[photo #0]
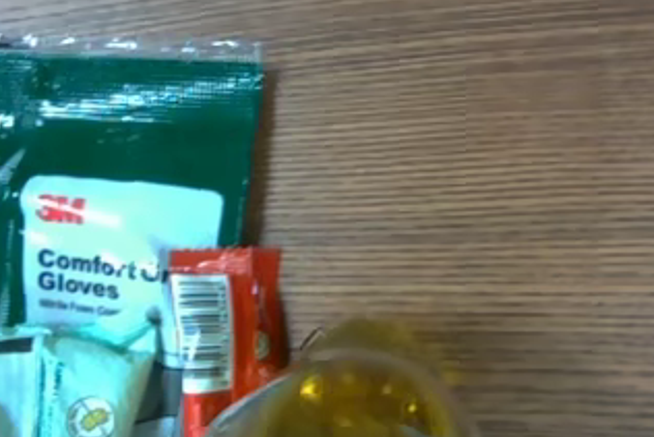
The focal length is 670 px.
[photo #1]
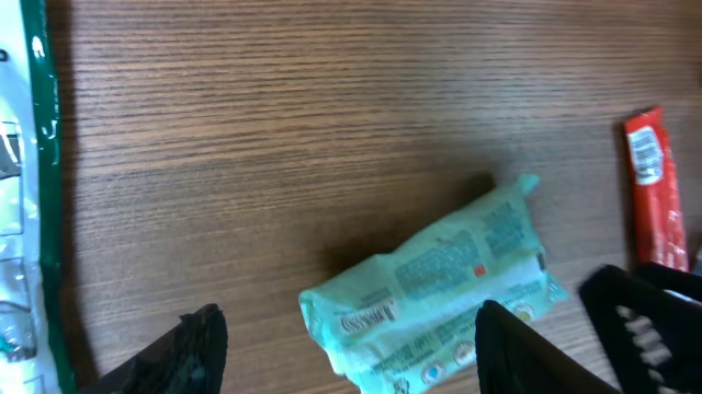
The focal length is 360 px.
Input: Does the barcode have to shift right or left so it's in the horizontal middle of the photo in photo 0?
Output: Right
